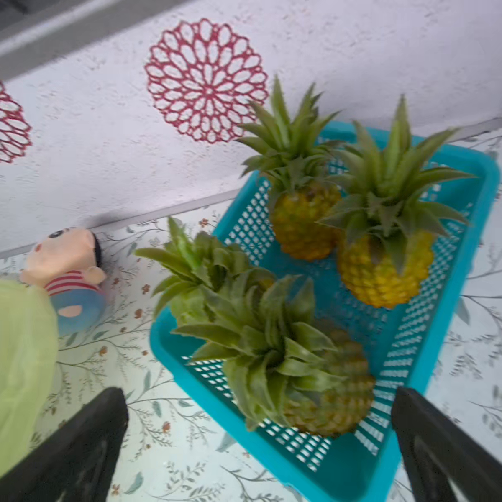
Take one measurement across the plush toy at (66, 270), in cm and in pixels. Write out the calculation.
Physical size ≈ 15.0 cm
Opposite edges: (44, 239), (99, 316)
Size in pixels = √((99 − 44)² + (316 − 239)²) = 95 px
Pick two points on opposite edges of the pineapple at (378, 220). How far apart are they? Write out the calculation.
Physical size ≈ 16.5 cm
Opposite edges: (341, 278), (435, 134)
Size in pixels = √((435 − 341)² + (278 − 134)²) = 172 px
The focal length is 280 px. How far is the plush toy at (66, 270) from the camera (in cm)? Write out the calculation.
Depth = focal length × physical size / size in pixels = 280 × 15.0 / 95 = 44.2 cm
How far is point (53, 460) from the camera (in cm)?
6.5
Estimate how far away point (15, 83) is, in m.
0.382
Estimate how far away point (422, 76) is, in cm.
40.8
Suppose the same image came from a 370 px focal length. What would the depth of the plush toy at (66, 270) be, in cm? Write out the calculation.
Depth = focal length × physical size / size in pixels = 370 × 15.0 / 95 = 58.4 cm
